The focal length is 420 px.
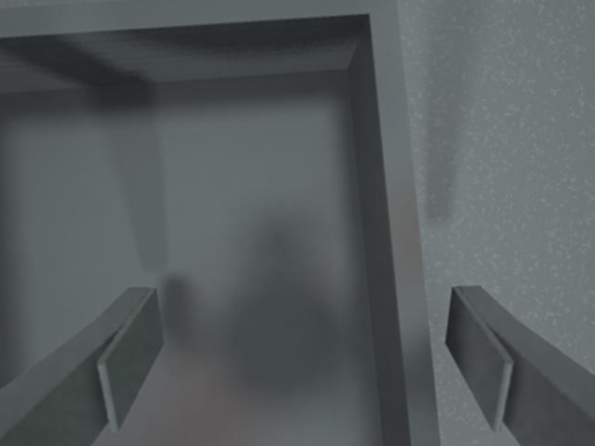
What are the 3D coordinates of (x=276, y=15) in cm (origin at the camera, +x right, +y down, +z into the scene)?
(-0.6, -5.4, 11.0)

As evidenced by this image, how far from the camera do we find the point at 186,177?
143 millimetres

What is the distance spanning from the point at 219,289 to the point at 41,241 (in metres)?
0.061

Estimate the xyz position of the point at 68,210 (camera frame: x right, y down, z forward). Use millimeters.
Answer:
(-77, -4, 141)

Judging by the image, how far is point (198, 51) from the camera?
124 millimetres

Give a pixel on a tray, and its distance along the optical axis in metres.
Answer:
(220, 213), 0.143 metres

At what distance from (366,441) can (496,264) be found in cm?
7.7

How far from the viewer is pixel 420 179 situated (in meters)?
0.149

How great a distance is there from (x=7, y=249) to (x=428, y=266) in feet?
0.471

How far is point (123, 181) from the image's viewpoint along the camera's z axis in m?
0.142

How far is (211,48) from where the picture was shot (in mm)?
122

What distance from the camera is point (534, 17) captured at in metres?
0.154

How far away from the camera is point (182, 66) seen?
0.133 meters

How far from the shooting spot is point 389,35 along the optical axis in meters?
0.111
